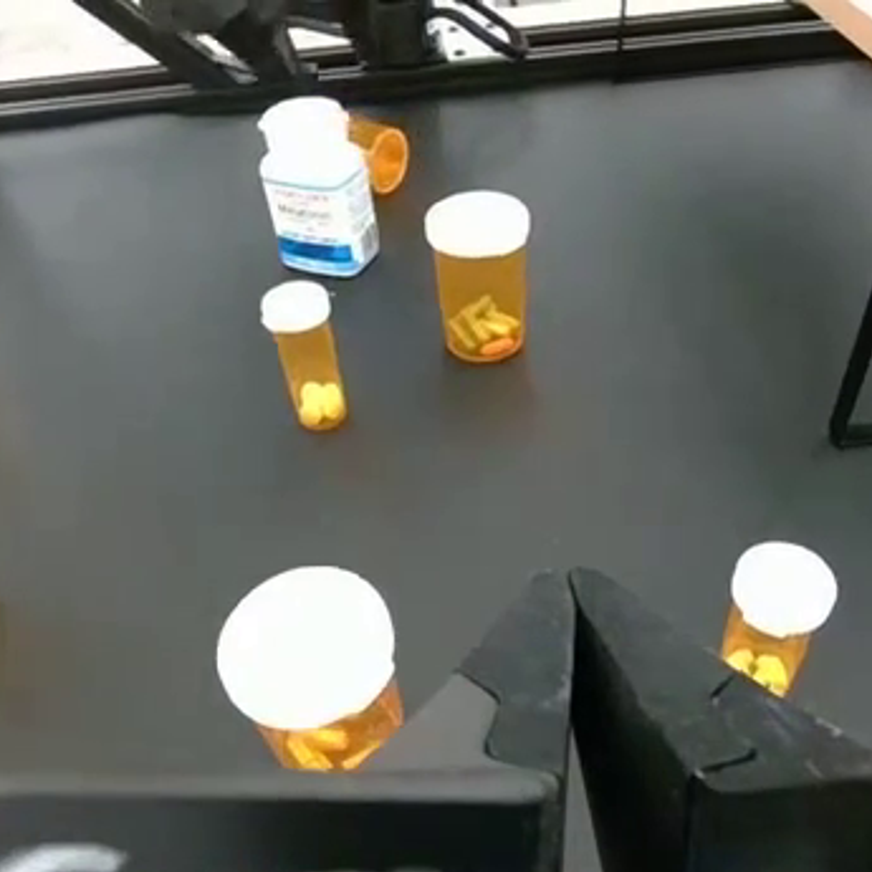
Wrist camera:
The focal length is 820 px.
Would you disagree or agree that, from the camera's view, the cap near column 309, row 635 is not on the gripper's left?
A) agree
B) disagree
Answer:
B)
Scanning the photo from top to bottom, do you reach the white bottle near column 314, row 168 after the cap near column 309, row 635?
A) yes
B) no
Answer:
B)
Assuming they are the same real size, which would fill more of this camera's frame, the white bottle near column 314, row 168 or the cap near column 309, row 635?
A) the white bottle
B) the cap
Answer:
B)
